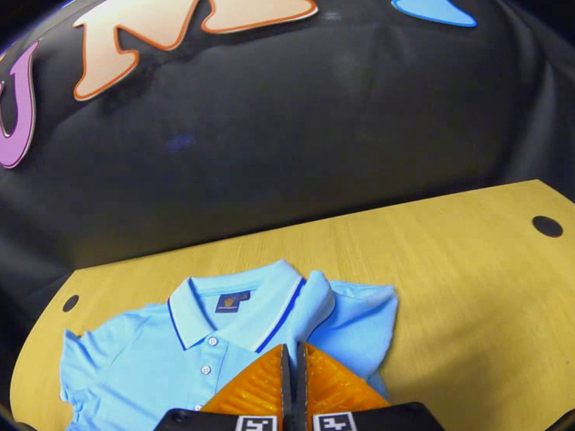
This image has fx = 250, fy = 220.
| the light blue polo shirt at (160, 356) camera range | 20.0 cm. |
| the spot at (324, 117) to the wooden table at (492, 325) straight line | 31.9 cm. |
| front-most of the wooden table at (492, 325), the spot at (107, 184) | The wooden table at (492, 325). |
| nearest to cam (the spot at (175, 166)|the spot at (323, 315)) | The spot at (323, 315). |
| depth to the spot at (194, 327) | 22.7 cm. |
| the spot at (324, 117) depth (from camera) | 29.0 cm. |
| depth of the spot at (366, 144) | 31.2 cm. |
